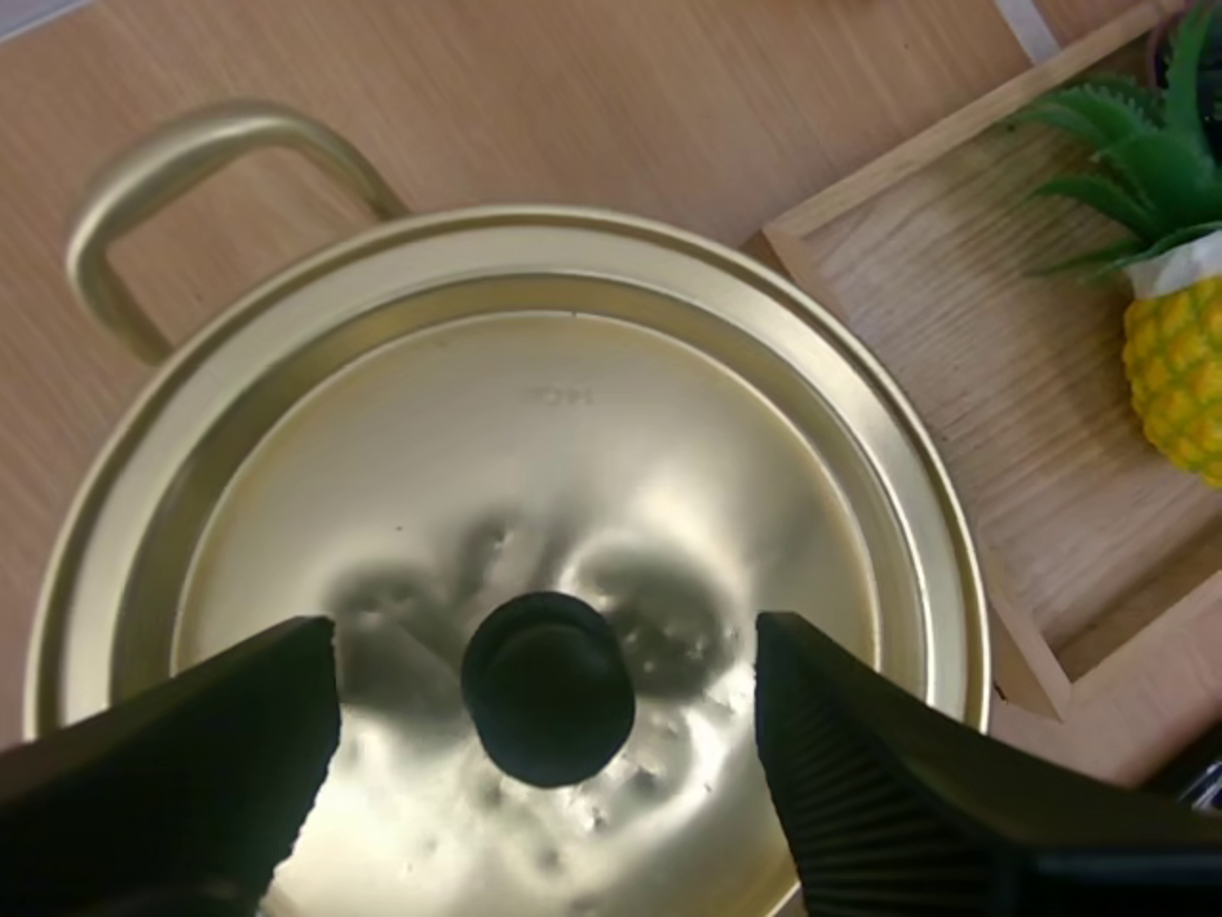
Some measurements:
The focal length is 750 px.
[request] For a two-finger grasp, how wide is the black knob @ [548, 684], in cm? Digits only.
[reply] 2.4
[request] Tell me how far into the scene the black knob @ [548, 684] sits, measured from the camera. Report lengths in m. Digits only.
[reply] 0.109
